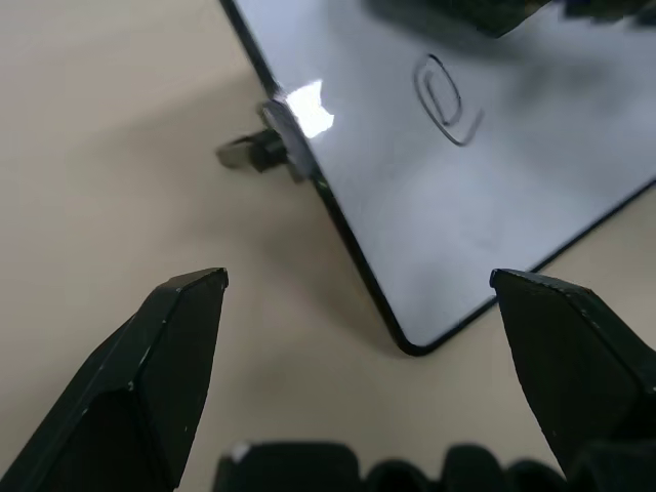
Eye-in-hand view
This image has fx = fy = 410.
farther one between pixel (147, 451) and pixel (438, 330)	pixel (438, 330)
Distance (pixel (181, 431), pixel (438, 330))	10.5 cm
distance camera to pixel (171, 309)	7.1 cm
